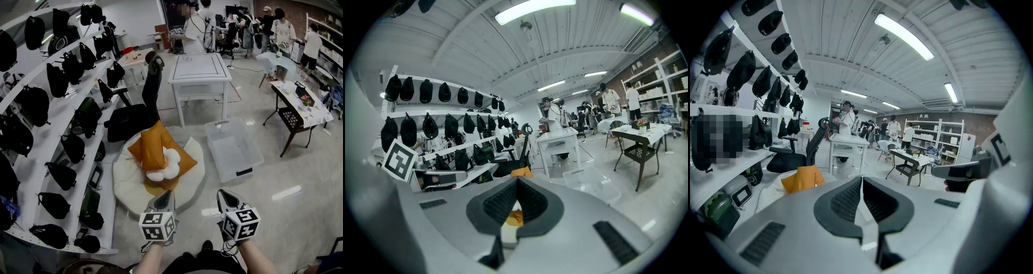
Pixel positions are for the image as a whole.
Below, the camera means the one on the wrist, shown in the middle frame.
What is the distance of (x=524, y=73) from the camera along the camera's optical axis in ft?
8.03

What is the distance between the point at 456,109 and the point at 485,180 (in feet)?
4.92

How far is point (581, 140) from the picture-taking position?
2.64 meters

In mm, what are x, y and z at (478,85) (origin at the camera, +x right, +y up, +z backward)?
(-1298, 1632, -2175)

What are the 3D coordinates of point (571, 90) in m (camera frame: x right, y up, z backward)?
(3.578, 3.143, -4.414)

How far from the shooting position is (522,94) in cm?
424.6

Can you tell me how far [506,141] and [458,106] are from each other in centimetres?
125.5

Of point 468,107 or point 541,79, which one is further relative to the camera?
point 541,79

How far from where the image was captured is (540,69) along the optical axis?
233.1 cm

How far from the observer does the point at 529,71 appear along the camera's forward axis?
2373mm

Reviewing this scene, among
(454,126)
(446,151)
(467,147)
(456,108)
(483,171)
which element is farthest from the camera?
(456,108)

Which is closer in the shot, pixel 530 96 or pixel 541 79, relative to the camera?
pixel 541 79

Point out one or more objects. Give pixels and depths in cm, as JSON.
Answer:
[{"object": "bin", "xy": [589, 180], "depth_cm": 85.4}, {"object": "orange pillow", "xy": [521, 173], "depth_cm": 86.0}]

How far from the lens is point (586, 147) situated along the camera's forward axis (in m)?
2.05

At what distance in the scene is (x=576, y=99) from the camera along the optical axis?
469.3cm

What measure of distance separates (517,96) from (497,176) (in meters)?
4.30

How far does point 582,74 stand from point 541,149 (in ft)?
15.19

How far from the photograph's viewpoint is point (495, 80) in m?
2.43
